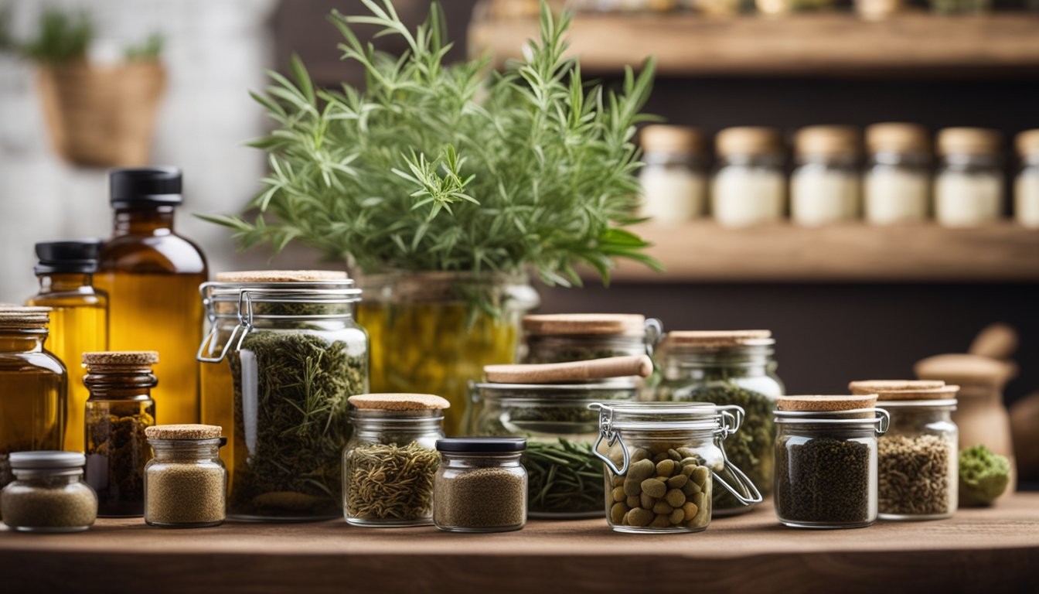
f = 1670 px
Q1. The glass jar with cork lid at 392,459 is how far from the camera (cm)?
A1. ~104.2cm

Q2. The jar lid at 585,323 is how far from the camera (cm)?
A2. ~113.4cm

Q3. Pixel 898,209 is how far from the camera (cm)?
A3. ~187.1cm

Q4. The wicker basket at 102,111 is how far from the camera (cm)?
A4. ~219.4cm

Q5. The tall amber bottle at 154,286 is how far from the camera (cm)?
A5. ~112.0cm

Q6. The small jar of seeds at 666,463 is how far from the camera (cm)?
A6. ~102.2cm

